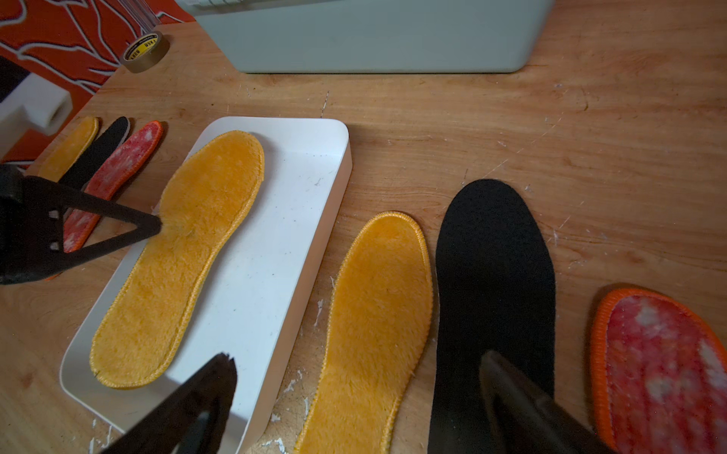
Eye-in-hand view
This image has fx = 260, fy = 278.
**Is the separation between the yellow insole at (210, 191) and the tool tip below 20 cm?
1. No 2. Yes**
1.

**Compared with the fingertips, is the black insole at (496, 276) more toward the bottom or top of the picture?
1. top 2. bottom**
1.

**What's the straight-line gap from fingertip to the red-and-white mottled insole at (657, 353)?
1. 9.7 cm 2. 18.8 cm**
2.

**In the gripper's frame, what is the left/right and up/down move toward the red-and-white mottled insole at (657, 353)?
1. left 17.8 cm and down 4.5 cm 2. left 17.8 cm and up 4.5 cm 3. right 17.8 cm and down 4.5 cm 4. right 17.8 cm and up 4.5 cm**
3.

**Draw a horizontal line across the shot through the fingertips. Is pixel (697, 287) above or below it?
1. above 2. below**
1.

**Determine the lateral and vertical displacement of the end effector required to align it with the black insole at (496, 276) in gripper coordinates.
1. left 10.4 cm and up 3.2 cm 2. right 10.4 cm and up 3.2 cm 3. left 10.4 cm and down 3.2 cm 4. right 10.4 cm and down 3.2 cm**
4.

